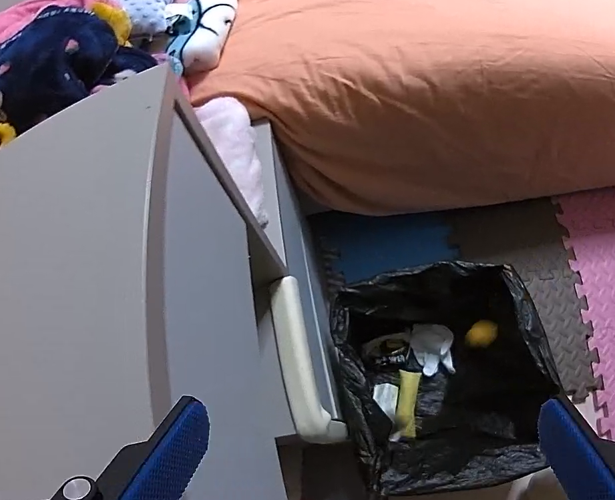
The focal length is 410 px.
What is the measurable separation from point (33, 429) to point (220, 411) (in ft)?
0.328

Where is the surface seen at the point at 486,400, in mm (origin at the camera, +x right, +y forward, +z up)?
(338, 696, -285)

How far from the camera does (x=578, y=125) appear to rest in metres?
0.663

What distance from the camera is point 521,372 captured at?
61.5 cm

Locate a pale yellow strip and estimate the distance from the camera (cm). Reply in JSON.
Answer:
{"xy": [409, 402], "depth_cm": 76.1}

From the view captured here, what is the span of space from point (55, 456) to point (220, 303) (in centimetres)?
13.9

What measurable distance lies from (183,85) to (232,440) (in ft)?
1.864

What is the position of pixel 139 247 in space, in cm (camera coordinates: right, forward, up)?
(-7.3, 16.9, 0.3)

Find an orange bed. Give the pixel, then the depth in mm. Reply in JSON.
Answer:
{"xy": [475, 71], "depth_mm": 598}

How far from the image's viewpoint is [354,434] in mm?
599

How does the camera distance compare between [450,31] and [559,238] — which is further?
[559,238]

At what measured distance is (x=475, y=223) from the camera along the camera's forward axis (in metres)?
0.929

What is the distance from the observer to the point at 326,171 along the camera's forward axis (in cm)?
73.5

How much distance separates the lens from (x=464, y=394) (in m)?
0.739

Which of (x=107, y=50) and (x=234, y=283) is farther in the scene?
(x=107, y=50)

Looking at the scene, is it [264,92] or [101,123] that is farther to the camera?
[264,92]

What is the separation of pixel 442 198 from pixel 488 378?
1.269 ft

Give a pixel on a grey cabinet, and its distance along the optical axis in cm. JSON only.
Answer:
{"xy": [41, 305], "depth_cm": 17.0}

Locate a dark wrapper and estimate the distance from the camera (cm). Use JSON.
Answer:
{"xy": [388, 352], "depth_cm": 82.0}

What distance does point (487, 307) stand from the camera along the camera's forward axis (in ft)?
2.288

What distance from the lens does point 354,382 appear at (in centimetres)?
62.8

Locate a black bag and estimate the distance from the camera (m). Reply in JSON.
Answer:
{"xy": [515, 338], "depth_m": 0.627}
